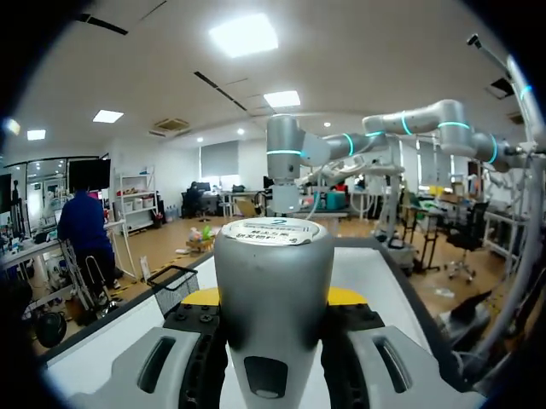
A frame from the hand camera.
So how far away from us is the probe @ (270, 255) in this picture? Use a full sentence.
The camera is separated from the probe @ (270, 255) by 61 millimetres.
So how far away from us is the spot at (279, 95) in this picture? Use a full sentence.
The camera is separated from the spot at (279, 95) by 2718 millimetres.
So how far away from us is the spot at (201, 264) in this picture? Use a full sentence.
The camera is separated from the spot at (201, 264) by 545 millimetres.
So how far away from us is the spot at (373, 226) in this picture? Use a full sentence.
The camera is separated from the spot at (373, 226) by 3677 millimetres.
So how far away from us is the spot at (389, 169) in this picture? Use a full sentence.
The camera is separated from the spot at (389, 169) by 1686 millimetres.
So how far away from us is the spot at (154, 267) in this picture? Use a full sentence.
The camera is separated from the spot at (154, 267) by 1999 millimetres.
